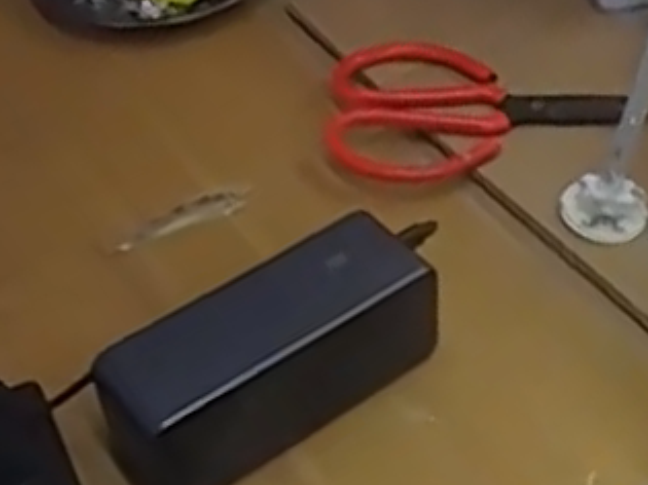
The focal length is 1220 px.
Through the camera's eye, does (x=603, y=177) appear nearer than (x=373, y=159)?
Yes

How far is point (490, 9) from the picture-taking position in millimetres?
696

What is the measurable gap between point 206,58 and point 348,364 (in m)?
0.289

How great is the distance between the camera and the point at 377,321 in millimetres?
471

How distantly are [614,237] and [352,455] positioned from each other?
15.9cm

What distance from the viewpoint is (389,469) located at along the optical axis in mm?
480

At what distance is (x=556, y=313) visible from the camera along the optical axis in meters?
0.526

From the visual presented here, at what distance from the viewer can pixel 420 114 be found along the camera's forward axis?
24.18 inches

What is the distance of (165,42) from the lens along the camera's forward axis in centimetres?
71.5

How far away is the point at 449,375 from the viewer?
1.663 ft

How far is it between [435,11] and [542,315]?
9.76 inches

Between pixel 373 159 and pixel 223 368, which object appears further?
pixel 373 159

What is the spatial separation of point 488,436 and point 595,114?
0.199 m

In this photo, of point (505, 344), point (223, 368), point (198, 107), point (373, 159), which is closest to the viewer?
point (223, 368)

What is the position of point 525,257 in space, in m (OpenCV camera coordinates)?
(0.090, 0.007, 0.543)

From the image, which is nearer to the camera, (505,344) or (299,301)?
(299,301)

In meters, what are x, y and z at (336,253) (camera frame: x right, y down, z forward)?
(0.005, 0.004, 0.482)

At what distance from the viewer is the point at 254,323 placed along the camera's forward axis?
457mm

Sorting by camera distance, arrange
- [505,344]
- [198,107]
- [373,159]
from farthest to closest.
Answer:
[198,107]
[373,159]
[505,344]

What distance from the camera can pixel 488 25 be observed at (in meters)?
0.692

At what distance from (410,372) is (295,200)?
12.8 centimetres

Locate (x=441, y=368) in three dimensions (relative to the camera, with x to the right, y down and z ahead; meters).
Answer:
(0.049, 0.053, 0.507)
